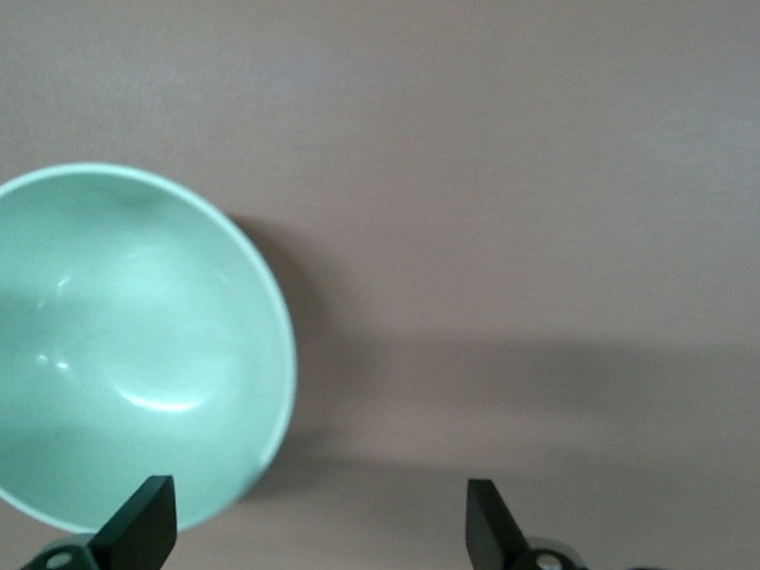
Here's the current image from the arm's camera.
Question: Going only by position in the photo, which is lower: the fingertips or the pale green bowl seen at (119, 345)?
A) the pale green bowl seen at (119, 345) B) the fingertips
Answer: B)

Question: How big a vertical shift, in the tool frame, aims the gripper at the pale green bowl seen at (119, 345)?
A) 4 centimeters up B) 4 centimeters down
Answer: A)

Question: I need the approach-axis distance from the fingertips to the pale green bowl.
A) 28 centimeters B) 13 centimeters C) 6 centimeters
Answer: C)

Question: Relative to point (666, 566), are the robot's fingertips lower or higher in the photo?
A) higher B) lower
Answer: A)

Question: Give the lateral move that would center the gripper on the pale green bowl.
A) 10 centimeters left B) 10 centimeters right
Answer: A)

